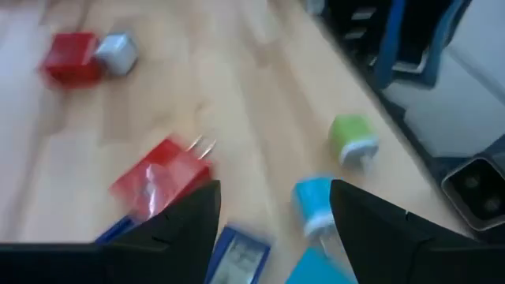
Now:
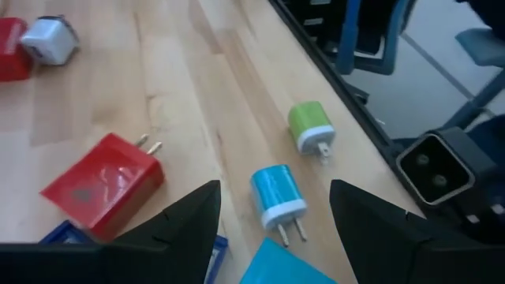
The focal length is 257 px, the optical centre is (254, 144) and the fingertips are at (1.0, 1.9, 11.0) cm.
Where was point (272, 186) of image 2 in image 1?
[314, 197]
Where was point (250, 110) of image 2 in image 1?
[293, 121]
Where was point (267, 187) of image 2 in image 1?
[309, 198]
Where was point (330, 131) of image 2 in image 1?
[372, 145]
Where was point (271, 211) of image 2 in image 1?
[313, 222]
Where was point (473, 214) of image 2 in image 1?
out of view
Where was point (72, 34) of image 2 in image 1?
[134, 47]
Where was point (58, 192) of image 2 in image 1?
[123, 189]
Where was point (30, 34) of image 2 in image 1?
[102, 48]
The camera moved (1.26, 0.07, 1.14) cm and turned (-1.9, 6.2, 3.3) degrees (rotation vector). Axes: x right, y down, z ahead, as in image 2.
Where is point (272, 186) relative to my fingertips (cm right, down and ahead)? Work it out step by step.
Same point in image 1: (314, 197)
Lens distortion: small
Without the rotation = (314, 197) rotated by (1.9, -6.2, -3.3) degrees = (288, 185)
Parallax in x = 288 − 272 = 16 px
Pixels from centre = 288 − 254 = 34 px
Depth = (focal length × move right − pixels from centre × move ahead) / parallax = (257 × 1.26 − 34 × 1.14) / 16 = (323.82 − 38.76) / 16 = 285.06 / 16 = 17.8 cm
Right of the camera = (x − centre x) × depth / focal length = (272 − 254) × 17.8 / 257 = 1.2 cm
Down from the camera = (y − centre y) × depth / focal length = (186 − 144) × 17.8 / 257 = 2.9 cm
Offset = (right, down, depth) − fingertips = (1.2, 2.9, 17.8) − (1.0, 1.9, 11.0) = (0.2, 1.0, 6.8) cm
Between the fingers? no
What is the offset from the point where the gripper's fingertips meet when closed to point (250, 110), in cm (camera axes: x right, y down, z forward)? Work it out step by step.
Same point in image 1: (293, 121)
Lens distortion: small, but there's too little parallax to triangulate reliably
Estimated depth ≈ 24.1 cm
Right of the camera = (x − centre x) × depth / focal length = (250 − 254) × 24.1 / 257 = -0.4 cm
Down from the camera = (y − centre y) × depth / focal length = (110 − 144) × 24.1 / 257 = -3.2 cm
Offset = (right, down, depth) − fingertips = (-0.4, -3.2, 24.1) − (1.0, 1.9, 11.0) = (-1.4, -5.1, 13.1) cm
Between the fingers? no
